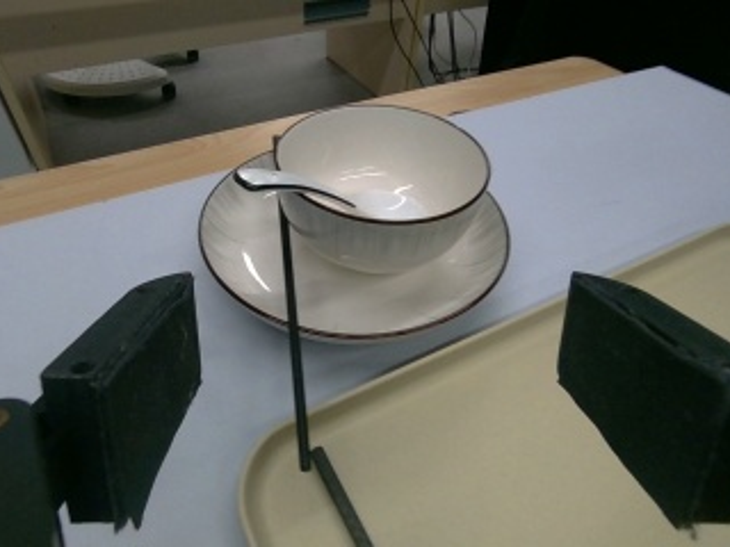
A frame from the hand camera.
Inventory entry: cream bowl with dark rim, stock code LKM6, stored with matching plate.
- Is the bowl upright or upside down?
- Upright
- Tell me how far it is between point column 138, row 390 and point column 382, row 126. Give it in cm. Answer in JSON.
- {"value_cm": 26.5}
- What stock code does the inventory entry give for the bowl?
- LKM6
- How far is it from point column 336, row 443 over to the point at column 293, row 331? Give it in cm. Answer in JSON.
- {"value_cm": 5.4}
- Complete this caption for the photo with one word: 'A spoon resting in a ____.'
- Bowl
- How far does the camera sit from the point at column 293, row 331? Give it in cm. Answer in JSON.
- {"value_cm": 22.5}
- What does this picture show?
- A robot gripper's two dark jaws face a table with a dark-rimmed bowl holding a spoon, a matching plate beneath it, thin dark sticks and a beige tray.
